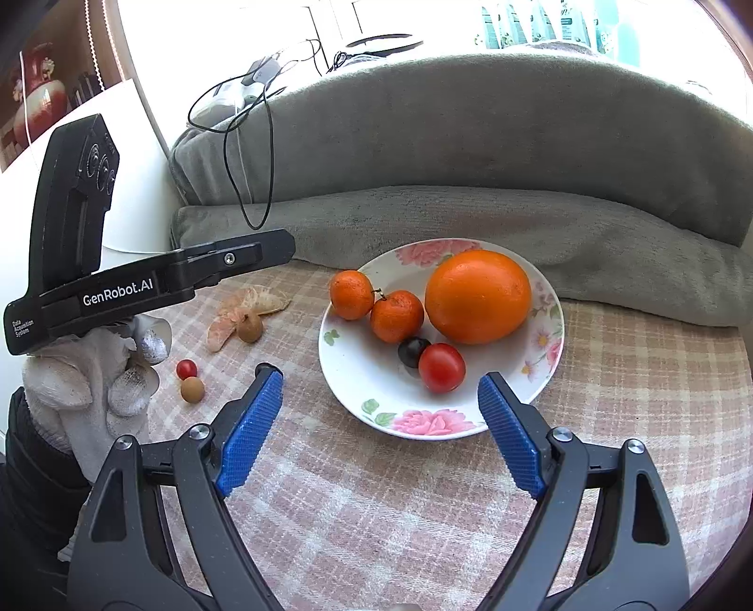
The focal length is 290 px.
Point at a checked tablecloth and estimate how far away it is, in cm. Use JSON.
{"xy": [423, 507], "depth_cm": 14.1}
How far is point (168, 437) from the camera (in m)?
0.206
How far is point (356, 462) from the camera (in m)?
0.172
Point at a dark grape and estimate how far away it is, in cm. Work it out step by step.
Position in the image: (412, 351)
Opposite edges: (403, 364), (419, 337)
Size in pixels = √((419 − 403)² + (364 − 337)²) = 31 px
Physical size ≈ 2.3 cm
Depth = focal length × physical size ÷ size in pixels = 290 × 2.3 ÷ 31 = 21.5 cm
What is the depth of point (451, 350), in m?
0.180
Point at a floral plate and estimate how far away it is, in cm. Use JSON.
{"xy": [376, 404], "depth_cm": 17.3}
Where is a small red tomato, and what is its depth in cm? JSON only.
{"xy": [187, 369], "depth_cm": 25.3}
